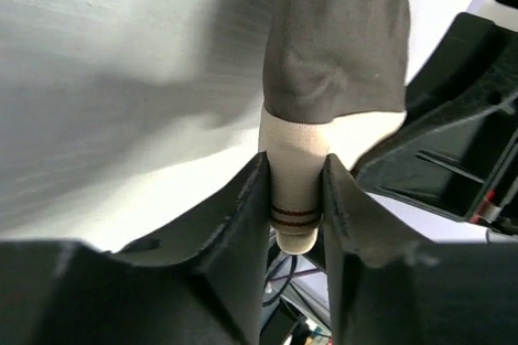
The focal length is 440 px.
> Does the olive cloth seen at (337, 6) appear on the left or right relative to the tool tip?
Right.
> Along the viewing direction, how far away is the waistband seen at (293, 165)?
5.1 inches.
> How much farther forward along the gripper's axis is the olive cloth seen at (337, 6) than the fingertips?
0.8 inches.
